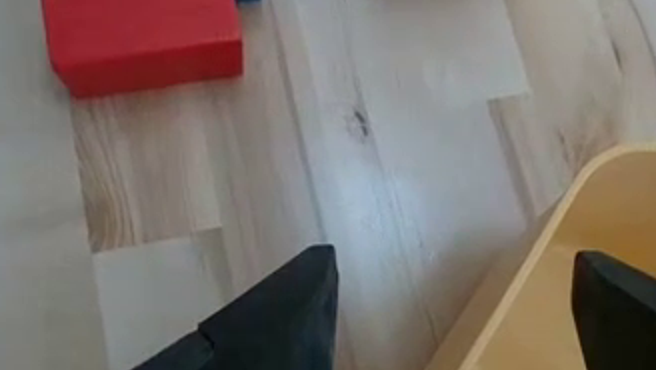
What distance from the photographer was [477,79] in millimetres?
256

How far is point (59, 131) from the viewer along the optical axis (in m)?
0.23

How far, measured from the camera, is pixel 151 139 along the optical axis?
238 millimetres

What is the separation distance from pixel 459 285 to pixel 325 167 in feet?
0.22

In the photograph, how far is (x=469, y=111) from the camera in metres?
0.25

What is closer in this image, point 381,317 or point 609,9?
point 381,317

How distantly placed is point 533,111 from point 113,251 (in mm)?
166

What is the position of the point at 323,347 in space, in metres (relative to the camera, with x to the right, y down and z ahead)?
(0.000, 0.023, 0.094)

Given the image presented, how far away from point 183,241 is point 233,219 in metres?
0.02

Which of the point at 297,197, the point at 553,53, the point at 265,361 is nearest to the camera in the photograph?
the point at 265,361

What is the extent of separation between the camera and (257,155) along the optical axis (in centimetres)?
24.0

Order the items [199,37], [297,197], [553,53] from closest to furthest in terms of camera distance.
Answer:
1. [199,37]
2. [297,197]
3. [553,53]

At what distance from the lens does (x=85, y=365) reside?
219 mm

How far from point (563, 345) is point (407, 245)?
68 millimetres

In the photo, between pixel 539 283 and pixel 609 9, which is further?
pixel 609 9

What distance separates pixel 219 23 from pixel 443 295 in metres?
0.12

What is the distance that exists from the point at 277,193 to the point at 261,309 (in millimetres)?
156

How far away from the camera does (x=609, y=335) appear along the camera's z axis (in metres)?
0.09

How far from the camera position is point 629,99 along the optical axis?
0.26 m

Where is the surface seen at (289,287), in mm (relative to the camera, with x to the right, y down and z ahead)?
(-5, 14, 90)

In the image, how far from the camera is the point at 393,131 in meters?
0.25

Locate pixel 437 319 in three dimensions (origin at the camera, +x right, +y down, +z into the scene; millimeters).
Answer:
(40, 48, 233)
